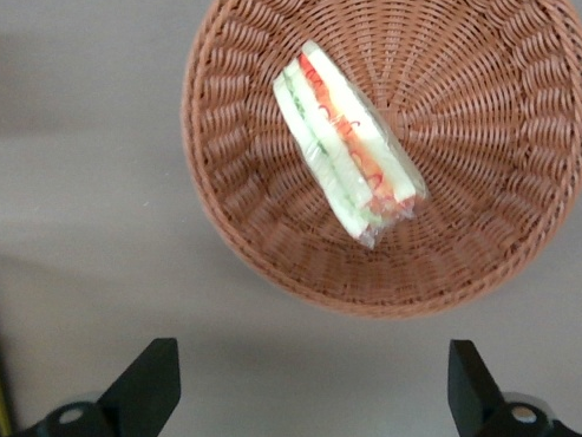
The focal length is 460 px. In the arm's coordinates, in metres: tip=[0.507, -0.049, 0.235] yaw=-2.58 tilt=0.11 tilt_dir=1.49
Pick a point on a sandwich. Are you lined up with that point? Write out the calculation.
Sandwich: at (348, 147)
Spot straight below the gripper: (353, 191)
Gap right in the picture ≈ 0.004 m
Gap up in the picture ≈ 0.053 m
Picture right, in the arm's axes = (cos(yaw), sin(yaw)) = (cos(-2.58), sin(-2.58)) = (-0.846, -0.533)
Picture up, in the arm's axes = (-sin(yaw), cos(yaw)) = (0.533, -0.846)
Move = gap right × picture right + gap up × picture up = 0.004 × (-0.846, -0.533) + 0.053 × (0.533, -0.846) = (0.025, -0.047) m
Target = tip + move = (0.507, -0.049) + (0.025, -0.047) = (0.532, -0.096) m
Length of the move = √(0.025² + (-0.047)²) = 0.053 m
Lined up (within 0.02 m)? 0.053 ≥ 0.02, so no
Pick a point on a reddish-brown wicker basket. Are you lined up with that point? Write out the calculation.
Reddish-brown wicker basket: at (502, 87)
Spot straight below the gripper: (353, 191)
Gap right in the picture ≈ 0.116 m
Gap up in the picture ≈ 0.085 m
Picture right, in the arm's axes = (cos(yaw), sin(yaw)) = (cos(-2.58), sin(-2.58)) = (-0.846, -0.533)
Picture up, in the arm's axes = (-sin(yaw), cos(yaw)) = (0.533, -0.846)
Move = gap right × picture right + gap up × picture up = 0.116 × (-0.846, -0.533) + 0.085 × (0.533, -0.846) = (-0.053, -0.134) m
Target = tip + move = (0.507, -0.049) + (-0.053, -0.134) = (0.454, -0.183) m
Length of the move = √((-0.053)² + (-0.134)²) = 0.144 m
Lined up (within 0.02 m)? 0.144 ≥ 0.02, so no
